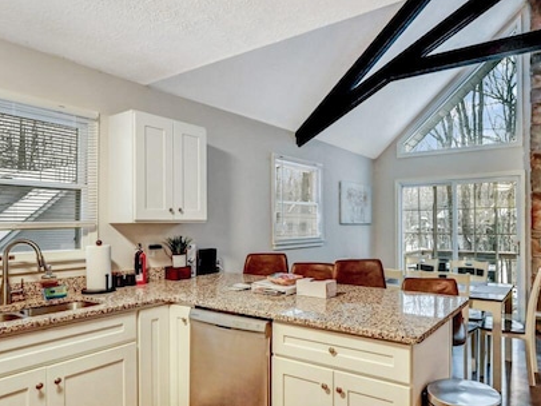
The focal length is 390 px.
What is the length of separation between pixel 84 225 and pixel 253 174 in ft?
5.72

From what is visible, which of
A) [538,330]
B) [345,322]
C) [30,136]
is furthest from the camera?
[538,330]

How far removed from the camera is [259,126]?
14.2 ft

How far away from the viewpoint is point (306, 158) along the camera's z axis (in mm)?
4965

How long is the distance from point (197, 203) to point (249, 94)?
128 centimetres

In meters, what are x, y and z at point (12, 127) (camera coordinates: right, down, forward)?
(-1.55, -0.45, 2.71)

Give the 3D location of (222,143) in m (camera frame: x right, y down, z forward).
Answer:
(-0.43, -0.56, 3.92)

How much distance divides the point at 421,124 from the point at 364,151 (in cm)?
101

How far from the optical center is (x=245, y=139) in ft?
13.6

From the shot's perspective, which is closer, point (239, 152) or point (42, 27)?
point (42, 27)

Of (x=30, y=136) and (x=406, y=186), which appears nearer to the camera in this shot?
(x=30, y=136)

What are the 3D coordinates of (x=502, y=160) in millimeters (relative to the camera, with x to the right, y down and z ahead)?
(3216, -589, 5022)

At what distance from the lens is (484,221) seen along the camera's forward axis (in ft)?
17.0

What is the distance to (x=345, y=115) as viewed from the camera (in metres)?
4.87

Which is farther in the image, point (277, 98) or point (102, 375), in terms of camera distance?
point (277, 98)

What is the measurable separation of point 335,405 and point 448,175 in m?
4.71

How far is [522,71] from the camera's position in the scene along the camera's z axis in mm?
4840

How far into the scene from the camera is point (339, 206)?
5489 millimetres

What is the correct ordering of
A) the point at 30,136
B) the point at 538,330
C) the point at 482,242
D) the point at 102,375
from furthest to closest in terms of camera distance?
1. the point at 482,242
2. the point at 538,330
3. the point at 30,136
4. the point at 102,375

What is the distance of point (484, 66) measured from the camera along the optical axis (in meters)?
5.33

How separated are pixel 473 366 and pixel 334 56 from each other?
3224mm

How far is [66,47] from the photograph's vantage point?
2.73 meters

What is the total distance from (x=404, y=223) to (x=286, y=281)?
13.7 ft
